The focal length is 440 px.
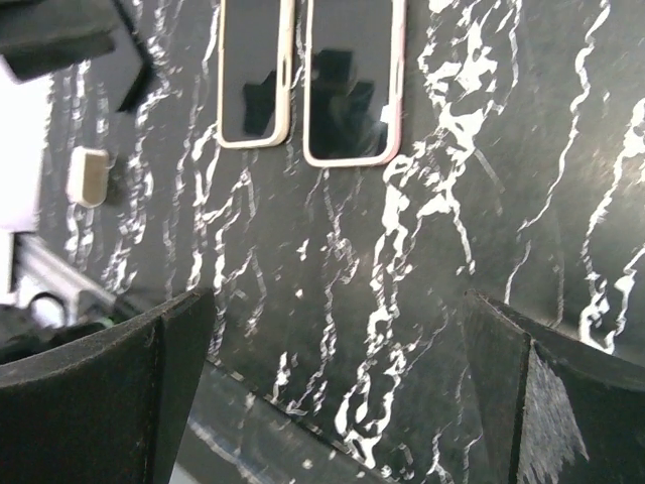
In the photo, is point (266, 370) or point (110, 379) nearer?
point (110, 379)

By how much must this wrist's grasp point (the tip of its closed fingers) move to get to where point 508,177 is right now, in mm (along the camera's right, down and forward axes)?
(102, -56, 93)

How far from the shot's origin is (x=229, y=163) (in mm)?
394

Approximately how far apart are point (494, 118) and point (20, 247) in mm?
732

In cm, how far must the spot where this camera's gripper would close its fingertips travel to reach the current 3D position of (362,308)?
16.3

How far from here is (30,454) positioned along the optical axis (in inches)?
2.73

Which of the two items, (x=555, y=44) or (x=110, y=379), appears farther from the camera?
(x=555, y=44)

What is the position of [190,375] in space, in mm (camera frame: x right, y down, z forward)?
(-39, 40, 132)

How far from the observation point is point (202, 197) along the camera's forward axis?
1.377 ft

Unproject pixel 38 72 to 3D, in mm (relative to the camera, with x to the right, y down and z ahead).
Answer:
(-217, -131, 353)

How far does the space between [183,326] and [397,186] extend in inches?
7.64

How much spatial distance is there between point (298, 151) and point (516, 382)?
27.5cm

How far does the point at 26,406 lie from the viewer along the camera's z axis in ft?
0.22

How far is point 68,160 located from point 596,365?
659mm

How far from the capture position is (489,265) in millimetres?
250

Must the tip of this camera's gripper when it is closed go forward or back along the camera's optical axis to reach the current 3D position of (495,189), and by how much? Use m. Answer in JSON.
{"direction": "forward", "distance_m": 0.098}

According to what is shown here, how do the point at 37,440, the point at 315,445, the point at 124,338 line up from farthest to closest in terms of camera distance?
the point at 315,445
the point at 124,338
the point at 37,440

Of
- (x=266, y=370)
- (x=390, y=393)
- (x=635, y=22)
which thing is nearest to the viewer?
(x=635, y=22)

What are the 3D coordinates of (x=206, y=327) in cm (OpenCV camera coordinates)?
(-3.8, 2.8, 14.6)

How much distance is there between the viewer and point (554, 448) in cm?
7.7

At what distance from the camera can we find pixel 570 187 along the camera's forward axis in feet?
0.73

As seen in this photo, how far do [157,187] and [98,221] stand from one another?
133 mm

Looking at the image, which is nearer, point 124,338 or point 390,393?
point 124,338

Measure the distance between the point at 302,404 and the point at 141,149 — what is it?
0.32 metres

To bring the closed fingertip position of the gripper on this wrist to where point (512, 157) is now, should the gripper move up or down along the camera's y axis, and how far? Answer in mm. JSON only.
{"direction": "up", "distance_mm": 67}

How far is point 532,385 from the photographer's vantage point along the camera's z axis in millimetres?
87

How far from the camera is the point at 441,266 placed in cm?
27.0
